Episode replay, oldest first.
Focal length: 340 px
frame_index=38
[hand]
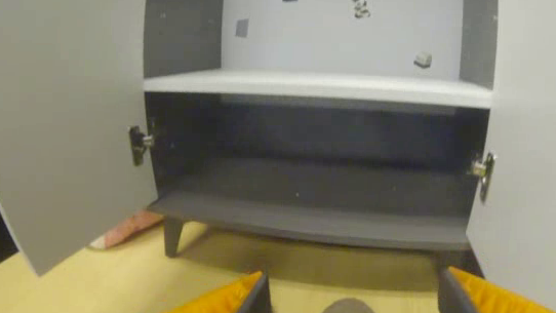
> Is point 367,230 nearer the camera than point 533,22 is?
no
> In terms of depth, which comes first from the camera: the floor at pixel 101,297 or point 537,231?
point 537,231
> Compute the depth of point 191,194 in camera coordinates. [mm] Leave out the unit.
512
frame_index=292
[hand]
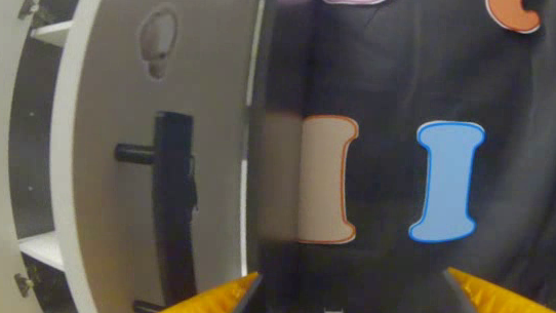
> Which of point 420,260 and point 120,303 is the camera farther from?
point 420,260
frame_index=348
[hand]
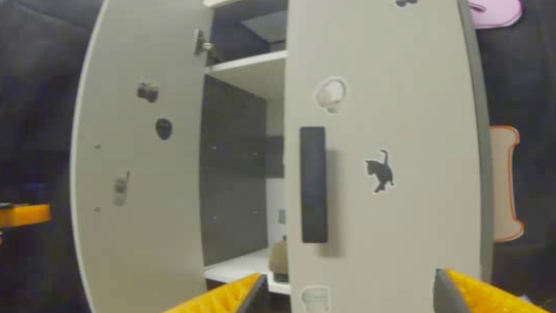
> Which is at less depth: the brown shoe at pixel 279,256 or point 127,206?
point 127,206
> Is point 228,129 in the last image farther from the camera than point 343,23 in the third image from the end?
yes
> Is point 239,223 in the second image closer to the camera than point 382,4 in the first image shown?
yes
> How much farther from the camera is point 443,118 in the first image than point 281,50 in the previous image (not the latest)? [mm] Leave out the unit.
148
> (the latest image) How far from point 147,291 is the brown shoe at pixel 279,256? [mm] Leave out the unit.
241
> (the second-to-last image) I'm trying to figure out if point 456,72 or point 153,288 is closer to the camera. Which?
point 153,288
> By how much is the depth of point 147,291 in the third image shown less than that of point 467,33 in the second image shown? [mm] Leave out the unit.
143
